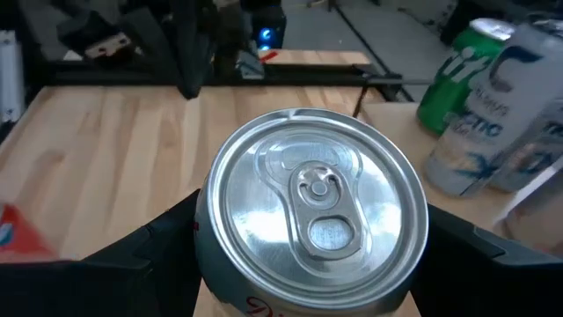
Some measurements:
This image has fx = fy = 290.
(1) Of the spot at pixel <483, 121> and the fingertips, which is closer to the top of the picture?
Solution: The spot at pixel <483, 121>.
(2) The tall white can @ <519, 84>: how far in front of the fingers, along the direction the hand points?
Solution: 10.8cm.
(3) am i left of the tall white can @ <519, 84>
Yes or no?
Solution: Yes.
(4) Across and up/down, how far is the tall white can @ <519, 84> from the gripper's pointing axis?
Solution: Right by 15.8cm, up by 3.3cm.
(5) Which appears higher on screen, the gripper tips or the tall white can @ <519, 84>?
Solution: The tall white can @ <519, 84>.
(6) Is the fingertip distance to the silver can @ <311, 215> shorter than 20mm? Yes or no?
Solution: No.
